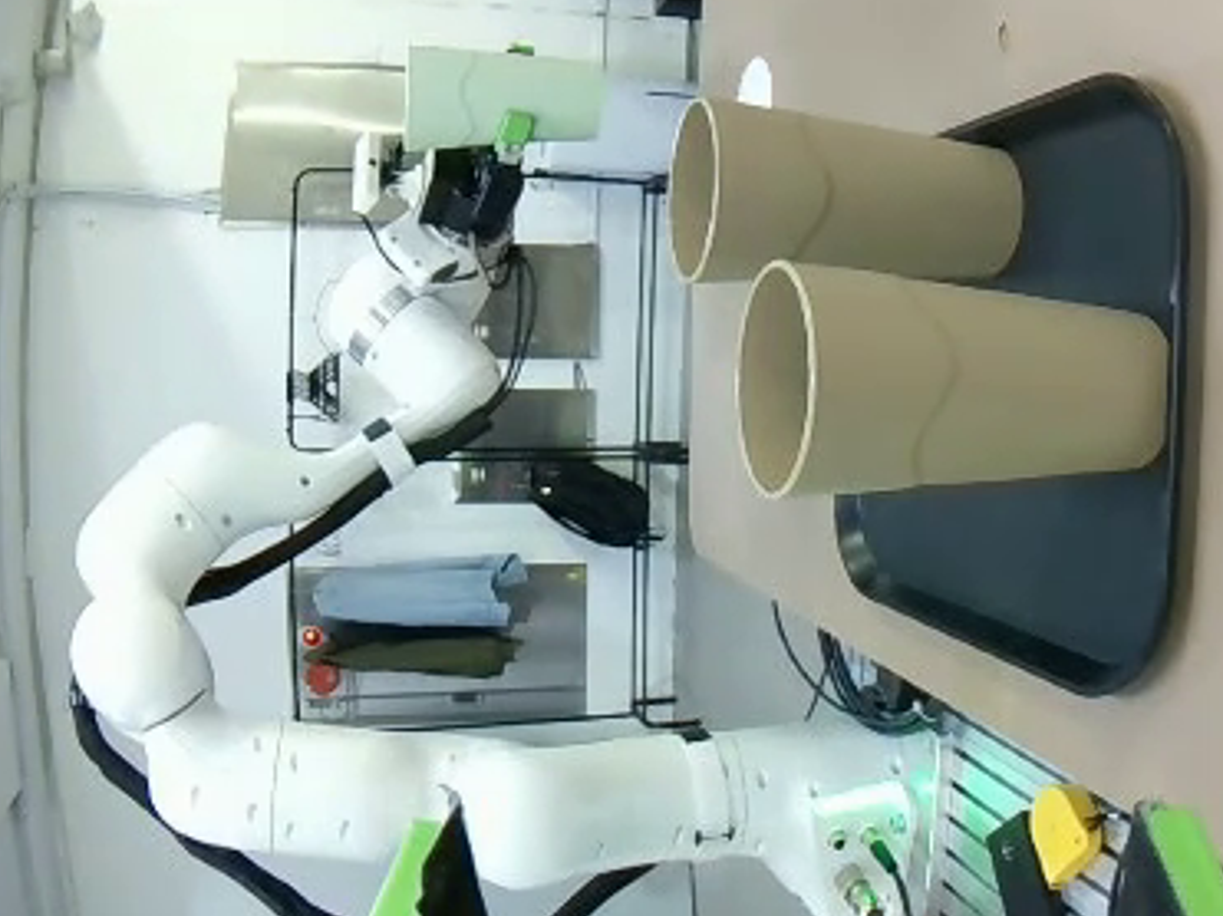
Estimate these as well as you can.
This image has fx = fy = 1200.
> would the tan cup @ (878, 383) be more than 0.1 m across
nope
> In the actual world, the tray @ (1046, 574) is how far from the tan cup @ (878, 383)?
0.189 m
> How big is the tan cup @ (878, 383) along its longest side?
0.167 m
